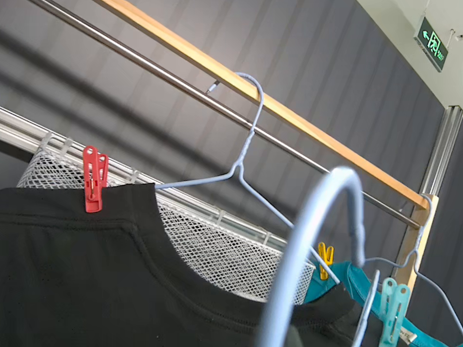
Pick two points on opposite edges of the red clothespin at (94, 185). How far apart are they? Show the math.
True size ≈ 5.3 cm
Opposite edges: (94, 212), (96, 148)
Size in the image = √((96 − 94)² + (212 − 148)²) = 64 px
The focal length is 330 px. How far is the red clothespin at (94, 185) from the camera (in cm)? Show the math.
Distance = focal length × true size ÷ size in the image = 330 × 5.3 ÷ 64 = 27.3 cm
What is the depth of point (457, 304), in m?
0.695
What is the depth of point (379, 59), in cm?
71.2
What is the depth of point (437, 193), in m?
0.816
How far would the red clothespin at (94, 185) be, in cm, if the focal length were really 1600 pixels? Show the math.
Distance = focal length × true size ÷ size in the image = 1600 × 5.3 ÷ 64 = 132.5 cm
